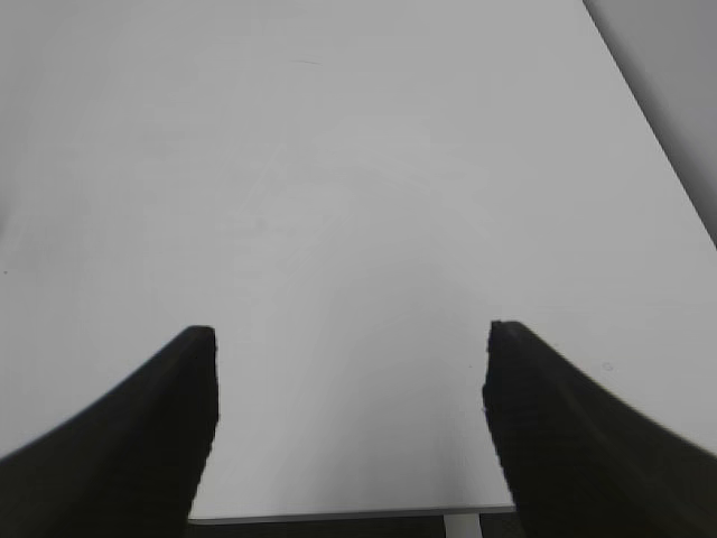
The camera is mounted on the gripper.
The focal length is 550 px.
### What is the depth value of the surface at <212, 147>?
about 496 mm

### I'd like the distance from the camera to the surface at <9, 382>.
about 362 mm

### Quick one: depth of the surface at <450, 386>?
about 368 mm

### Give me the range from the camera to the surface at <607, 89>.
about 557 mm

